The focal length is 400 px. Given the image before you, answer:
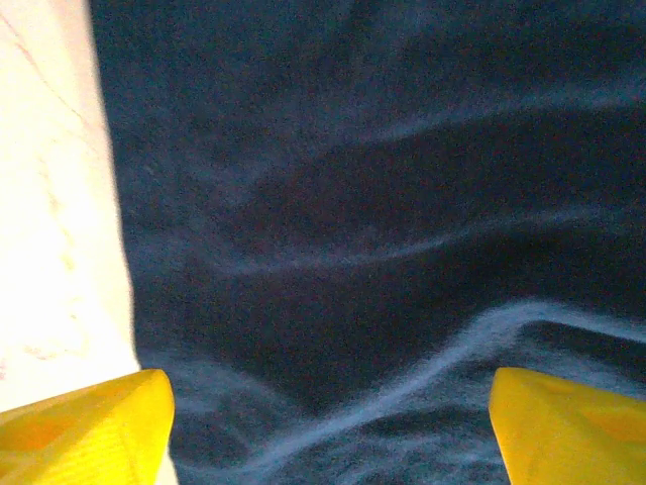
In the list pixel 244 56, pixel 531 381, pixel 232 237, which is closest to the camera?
pixel 531 381

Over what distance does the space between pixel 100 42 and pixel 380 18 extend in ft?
0.261

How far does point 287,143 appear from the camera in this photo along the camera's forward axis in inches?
4.21

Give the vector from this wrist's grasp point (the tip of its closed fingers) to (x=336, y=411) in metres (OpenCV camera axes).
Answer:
(0.003, 0.021, 0.037)

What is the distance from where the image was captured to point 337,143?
103 mm

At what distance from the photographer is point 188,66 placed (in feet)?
0.351

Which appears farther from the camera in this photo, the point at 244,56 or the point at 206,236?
the point at 206,236

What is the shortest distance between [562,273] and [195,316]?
11.4 centimetres

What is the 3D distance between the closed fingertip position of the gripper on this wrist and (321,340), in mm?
34

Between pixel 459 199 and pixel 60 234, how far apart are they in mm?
140

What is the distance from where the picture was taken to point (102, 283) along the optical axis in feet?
0.488

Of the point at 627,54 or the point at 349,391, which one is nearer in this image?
the point at 627,54

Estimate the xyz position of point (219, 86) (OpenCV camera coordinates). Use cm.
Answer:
(-2.8, -4.2, 10.6)

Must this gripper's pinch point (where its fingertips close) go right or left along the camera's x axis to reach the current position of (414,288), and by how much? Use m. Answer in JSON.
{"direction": "right", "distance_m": 0.024}

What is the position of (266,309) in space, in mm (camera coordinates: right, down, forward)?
(-19, 22, 131)

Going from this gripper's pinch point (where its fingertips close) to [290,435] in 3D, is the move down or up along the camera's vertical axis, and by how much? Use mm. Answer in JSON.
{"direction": "down", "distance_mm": 34}

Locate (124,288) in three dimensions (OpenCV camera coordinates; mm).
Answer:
(-74, 17, 147)

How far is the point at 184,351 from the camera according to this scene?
0.143 meters

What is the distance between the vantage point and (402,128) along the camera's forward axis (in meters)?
0.097

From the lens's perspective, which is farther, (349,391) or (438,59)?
(349,391)

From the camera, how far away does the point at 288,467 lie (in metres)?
0.157

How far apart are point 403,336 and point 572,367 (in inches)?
1.87

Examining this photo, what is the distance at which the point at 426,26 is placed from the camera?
88 millimetres

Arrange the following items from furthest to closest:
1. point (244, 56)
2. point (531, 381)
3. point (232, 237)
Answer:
1. point (232, 237)
2. point (244, 56)
3. point (531, 381)

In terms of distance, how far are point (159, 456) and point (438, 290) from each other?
3.18 inches

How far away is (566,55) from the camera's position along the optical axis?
84 millimetres

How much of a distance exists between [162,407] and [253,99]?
7.9 centimetres
